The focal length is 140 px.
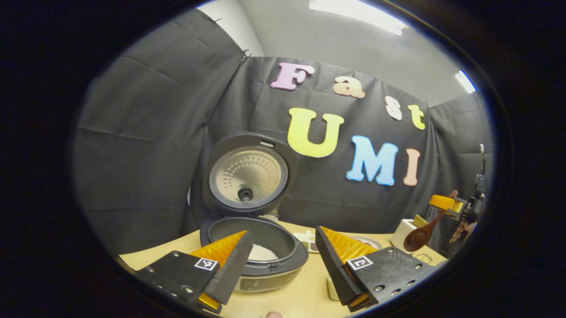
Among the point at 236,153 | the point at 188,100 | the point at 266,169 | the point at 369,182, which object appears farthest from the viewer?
the point at 369,182

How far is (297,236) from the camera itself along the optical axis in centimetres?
59.8

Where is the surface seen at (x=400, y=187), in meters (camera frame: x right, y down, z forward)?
(0.891, 0.227, 0.773)

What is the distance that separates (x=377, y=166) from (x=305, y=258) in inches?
33.39

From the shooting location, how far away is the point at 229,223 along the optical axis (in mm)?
342

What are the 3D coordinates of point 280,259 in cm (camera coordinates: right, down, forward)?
(-0.4, 21.7, 21.1)

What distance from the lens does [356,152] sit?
32.65 inches

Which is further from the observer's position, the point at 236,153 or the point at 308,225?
the point at 308,225

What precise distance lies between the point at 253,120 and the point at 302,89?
45.7 cm

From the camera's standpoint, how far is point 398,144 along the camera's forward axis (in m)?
0.80

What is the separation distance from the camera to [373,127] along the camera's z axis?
2.729ft

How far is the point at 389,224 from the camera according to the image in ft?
2.46

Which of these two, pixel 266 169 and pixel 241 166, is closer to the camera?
pixel 241 166

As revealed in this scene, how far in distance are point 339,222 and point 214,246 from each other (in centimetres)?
89.9

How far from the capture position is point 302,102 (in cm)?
90.4

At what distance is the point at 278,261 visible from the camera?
0.677ft

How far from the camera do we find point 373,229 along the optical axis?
2.491 ft

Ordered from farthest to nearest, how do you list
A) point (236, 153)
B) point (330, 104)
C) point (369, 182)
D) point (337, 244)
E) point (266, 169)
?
point (330, 104) → point (369, 182) → point (266, 169) → point (236, 153) → point (337, 244)

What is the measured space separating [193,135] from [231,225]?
68.2cm

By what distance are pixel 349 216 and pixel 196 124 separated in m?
1.19

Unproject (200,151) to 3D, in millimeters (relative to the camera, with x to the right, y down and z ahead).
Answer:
(-530, -75, 809)

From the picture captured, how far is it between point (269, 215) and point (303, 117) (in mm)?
702

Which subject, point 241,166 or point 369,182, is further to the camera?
point 369,182
